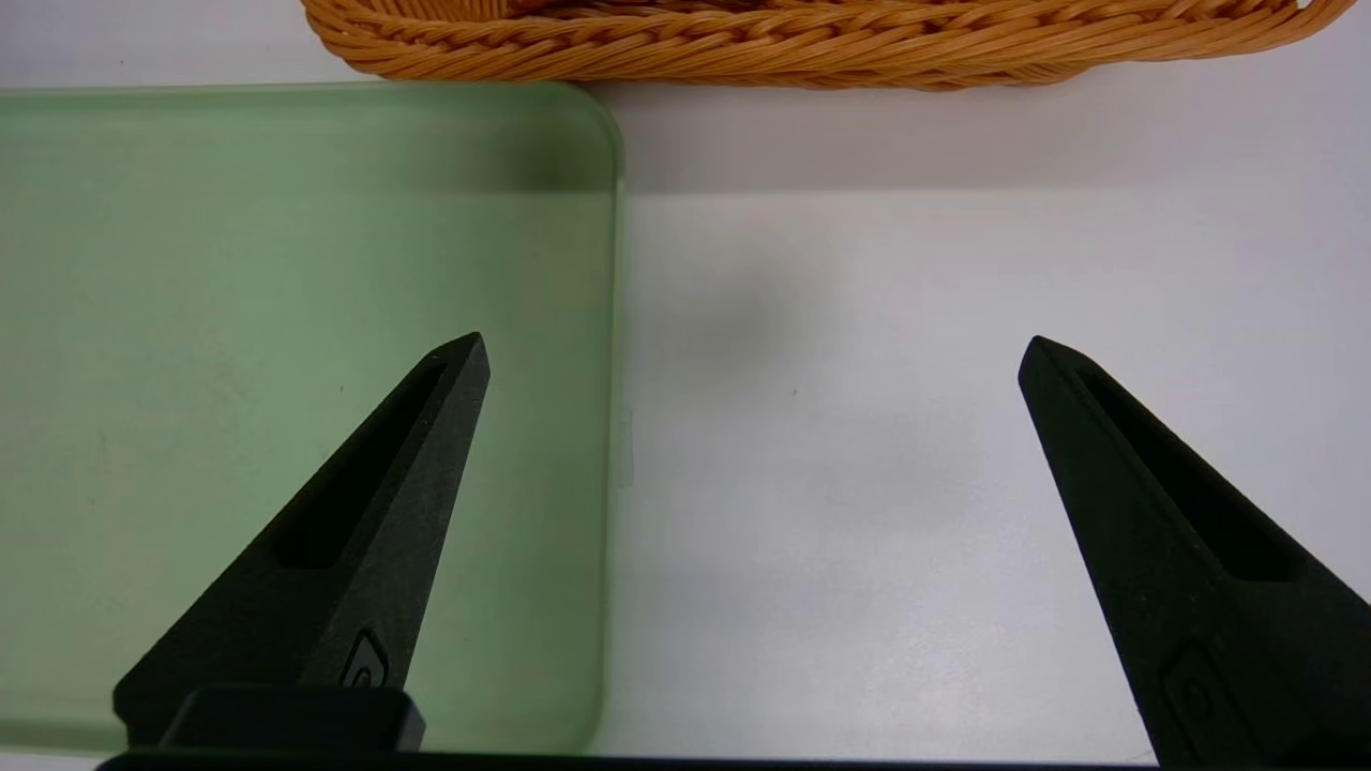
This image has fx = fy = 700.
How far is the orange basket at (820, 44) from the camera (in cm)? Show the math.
True size ≈ 26.5 cm
Opposite edges: (326, 44), (1280, 44)
Size in the image = 1280 - 326 = 954 px
Depth = focal length * true size / size in the image = 700 * 26.5 / 954 = 19.4 cm
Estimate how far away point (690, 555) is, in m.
0.268
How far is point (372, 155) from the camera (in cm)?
28.8
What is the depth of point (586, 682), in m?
0.267
